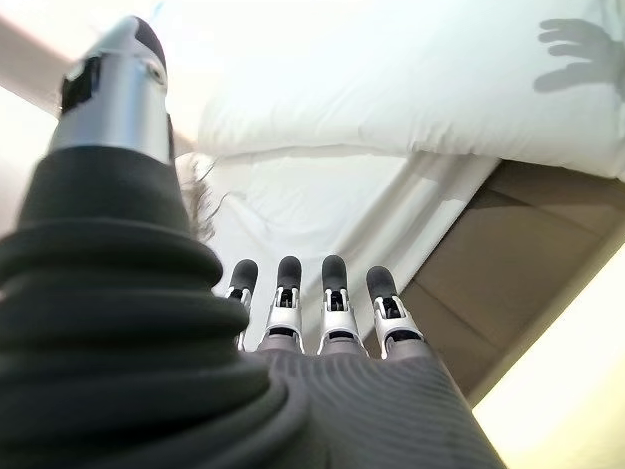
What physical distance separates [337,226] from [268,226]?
22.5 centimetres

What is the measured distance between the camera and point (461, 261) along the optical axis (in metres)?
0.541

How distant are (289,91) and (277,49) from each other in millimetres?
227

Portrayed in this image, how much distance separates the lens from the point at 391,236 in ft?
1.837

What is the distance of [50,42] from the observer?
7.394 ft

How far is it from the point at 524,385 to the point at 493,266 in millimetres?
258

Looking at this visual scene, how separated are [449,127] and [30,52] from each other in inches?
130.80

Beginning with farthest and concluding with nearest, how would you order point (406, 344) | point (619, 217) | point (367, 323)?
1. point (367, 323)
2. point (619, 217)
3. point (406, 344)

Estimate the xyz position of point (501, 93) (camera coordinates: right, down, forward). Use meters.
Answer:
(0.245, -0.184, 0.412)

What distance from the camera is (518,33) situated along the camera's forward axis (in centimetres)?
41.1

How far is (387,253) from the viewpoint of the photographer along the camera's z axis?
1.872ft

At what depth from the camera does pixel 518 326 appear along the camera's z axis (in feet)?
1.539

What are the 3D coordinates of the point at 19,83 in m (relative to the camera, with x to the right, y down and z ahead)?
(-2.294, -1.190, 2.093)

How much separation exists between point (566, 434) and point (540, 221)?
36.2 centimetres

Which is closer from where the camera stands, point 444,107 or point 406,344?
point 406,344

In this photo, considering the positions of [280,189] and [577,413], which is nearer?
[577,413]

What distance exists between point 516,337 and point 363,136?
1.308 ft

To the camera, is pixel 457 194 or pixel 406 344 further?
pixel 457 194

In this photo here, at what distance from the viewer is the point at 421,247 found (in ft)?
1.895

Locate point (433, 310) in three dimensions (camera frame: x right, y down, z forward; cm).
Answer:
(21.0, 13.4, 54.3)

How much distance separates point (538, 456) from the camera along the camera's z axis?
20.73 inches

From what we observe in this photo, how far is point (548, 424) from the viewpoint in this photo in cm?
53.8

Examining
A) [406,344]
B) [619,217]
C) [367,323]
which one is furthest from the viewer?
[367,323]
